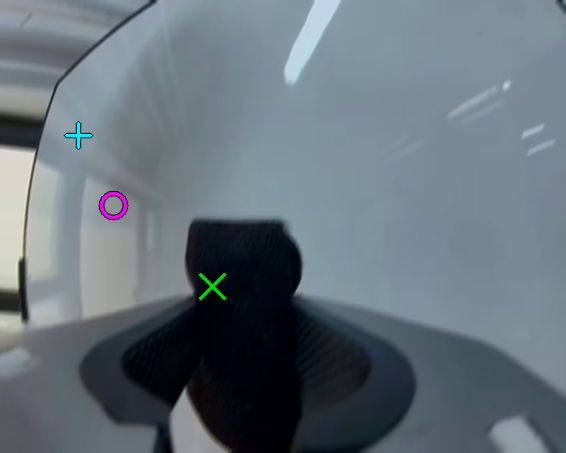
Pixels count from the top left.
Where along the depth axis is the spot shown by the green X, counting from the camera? approximately 9.9 cm
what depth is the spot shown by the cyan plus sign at approximately 26.3 cm
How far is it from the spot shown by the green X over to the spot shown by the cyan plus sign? approximately 43.5 cm
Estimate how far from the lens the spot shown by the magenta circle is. approximately 22.5 cm
